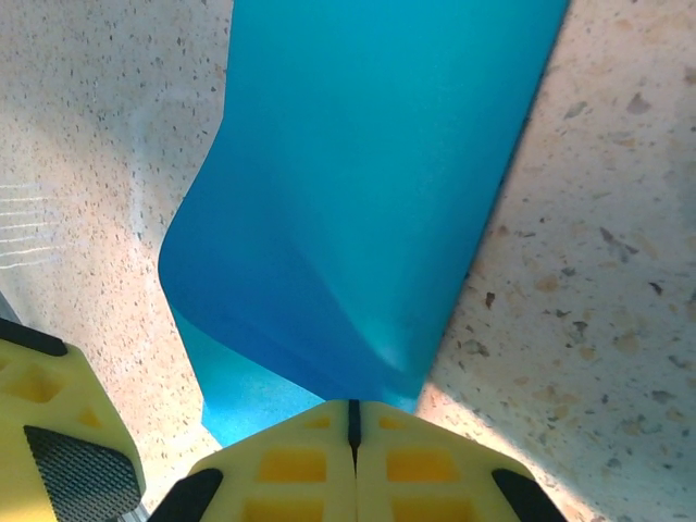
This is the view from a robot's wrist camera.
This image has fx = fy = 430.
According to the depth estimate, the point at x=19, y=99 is 0.288 m from the camera.
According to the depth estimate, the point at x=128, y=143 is 0.189 m from the camera.
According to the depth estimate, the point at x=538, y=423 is 0.088 m from the camera.
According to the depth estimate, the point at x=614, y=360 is 0.076 m from the camera.
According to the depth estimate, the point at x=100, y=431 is 0.088 m from the camera.
